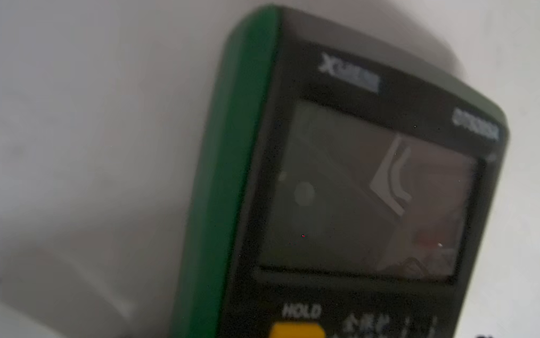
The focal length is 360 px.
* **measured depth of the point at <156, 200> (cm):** 9.6
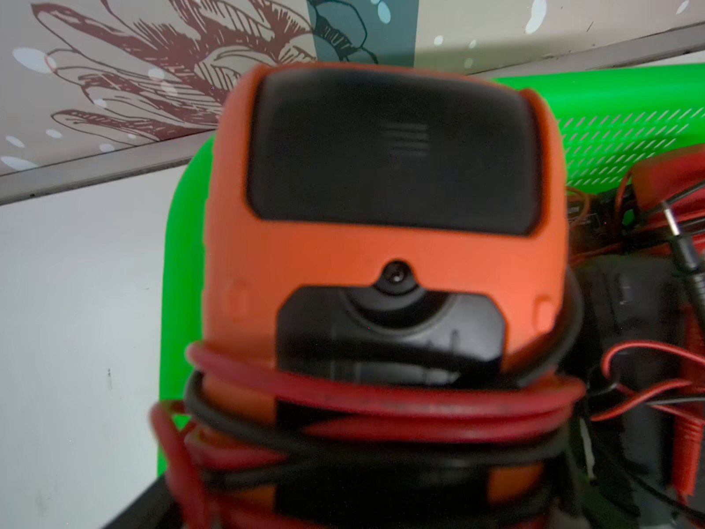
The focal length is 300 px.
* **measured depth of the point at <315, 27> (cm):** 23.1
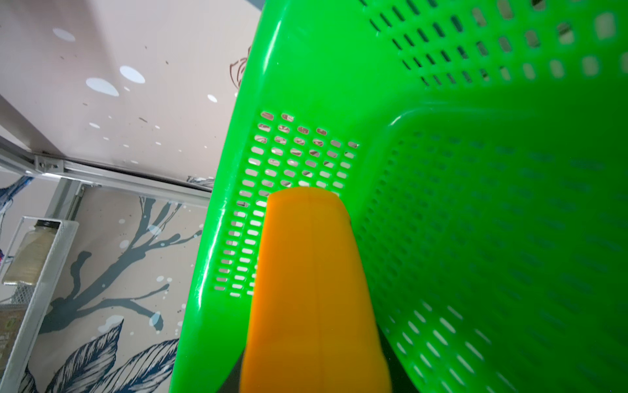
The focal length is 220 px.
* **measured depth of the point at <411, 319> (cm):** 11.0
